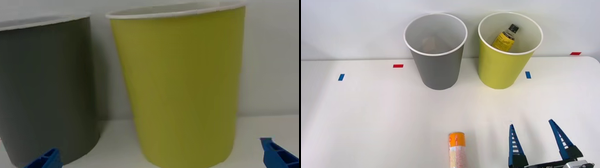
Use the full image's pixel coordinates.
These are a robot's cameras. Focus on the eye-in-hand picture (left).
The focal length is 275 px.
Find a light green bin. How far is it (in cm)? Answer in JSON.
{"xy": [178, 87], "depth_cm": 35.0}
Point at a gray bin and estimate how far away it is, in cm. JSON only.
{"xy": [43, 87], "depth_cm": 39.0}
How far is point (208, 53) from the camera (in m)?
0.335
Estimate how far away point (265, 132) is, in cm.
48.0
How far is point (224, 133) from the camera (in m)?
0.397
